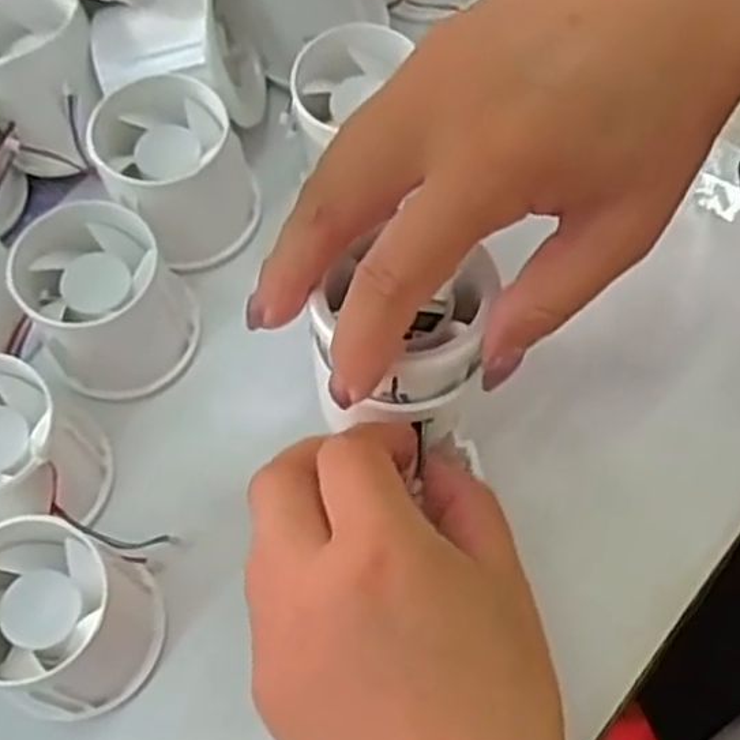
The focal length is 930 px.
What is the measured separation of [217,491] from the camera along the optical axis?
339 millimetres

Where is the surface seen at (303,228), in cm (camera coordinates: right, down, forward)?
(-1.8, -3.9, 26.6)

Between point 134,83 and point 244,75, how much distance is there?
0.06 metres

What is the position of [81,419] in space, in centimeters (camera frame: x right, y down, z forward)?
(-10.6, 1.9, 34.8)

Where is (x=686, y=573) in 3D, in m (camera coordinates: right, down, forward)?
(0.111, 0.071, 0.318)

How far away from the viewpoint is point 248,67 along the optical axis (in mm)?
406

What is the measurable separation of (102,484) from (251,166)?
0.15m

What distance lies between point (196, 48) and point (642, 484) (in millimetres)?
230

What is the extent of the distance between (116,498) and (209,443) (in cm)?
3.8

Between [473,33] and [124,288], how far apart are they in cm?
15.5

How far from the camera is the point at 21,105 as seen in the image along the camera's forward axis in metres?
0.37

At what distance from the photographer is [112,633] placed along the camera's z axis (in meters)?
0.31

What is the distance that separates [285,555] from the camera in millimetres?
244

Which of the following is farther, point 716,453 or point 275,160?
point 275,160

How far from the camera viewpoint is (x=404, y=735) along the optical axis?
217mm

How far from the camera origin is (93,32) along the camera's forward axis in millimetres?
374

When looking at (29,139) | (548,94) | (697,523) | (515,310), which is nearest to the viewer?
(548,94)

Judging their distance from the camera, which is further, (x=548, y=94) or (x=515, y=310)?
(x=515, y=310)

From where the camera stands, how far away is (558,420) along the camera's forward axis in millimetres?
349

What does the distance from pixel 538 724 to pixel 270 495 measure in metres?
0.10

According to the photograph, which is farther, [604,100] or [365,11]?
[365,11]

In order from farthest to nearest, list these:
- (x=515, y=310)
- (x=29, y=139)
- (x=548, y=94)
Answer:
(x=29, y=139) > (x=515, y=310) > (x=548, y=94)

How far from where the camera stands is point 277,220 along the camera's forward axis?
0.39 m
